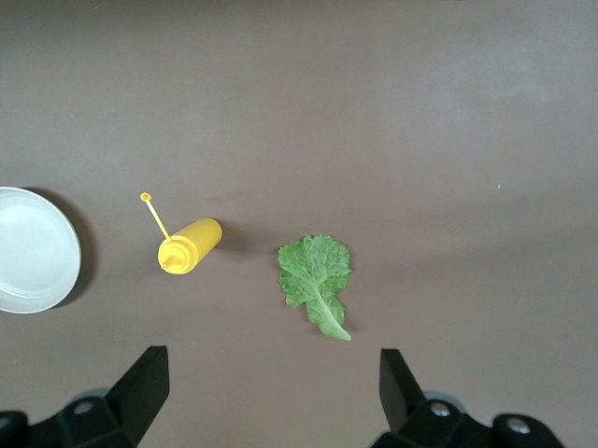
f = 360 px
If the yellow squeeze bottle at pixel x=185, y=247 slid a bit rightward in the camera's view, would the room between it and the gripper become larger or smaller? -> smaller
Quick one, camera's view: which side of the yellow squeeze bottle at pixel x=185, y=247 is farther from the gripper, right or left? -> left
